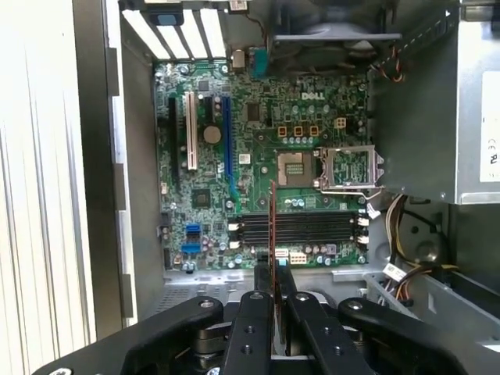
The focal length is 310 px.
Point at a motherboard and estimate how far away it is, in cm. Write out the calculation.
Position in the image: (238, 132)
Opposite edges: (158, 167), (373, 162)
Size in pixels = √((373 - 158)² + (167 - 162)²) = 215 px
True size ≈ 24.3 cm
Distance from the camera = focal length · true size / size in pixels = 310 · 24.3 / 215 = 35.0 cm
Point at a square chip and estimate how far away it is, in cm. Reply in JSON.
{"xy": [200, 195], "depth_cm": 36.1}
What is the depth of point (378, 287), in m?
0.338
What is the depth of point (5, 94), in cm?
36.3
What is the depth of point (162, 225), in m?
0.358
